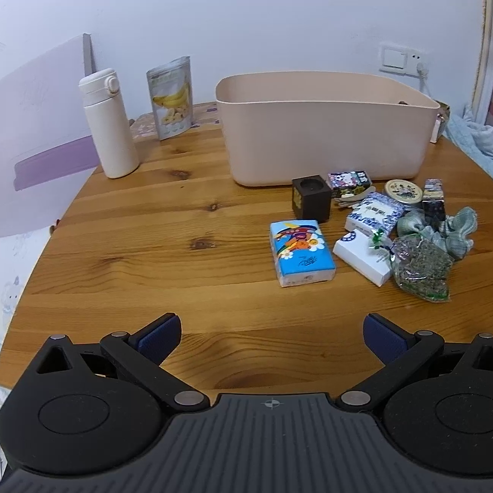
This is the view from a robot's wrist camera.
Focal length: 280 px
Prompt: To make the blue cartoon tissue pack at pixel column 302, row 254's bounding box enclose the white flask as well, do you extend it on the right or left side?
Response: Left

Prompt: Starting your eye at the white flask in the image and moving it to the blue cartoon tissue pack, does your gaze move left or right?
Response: Right

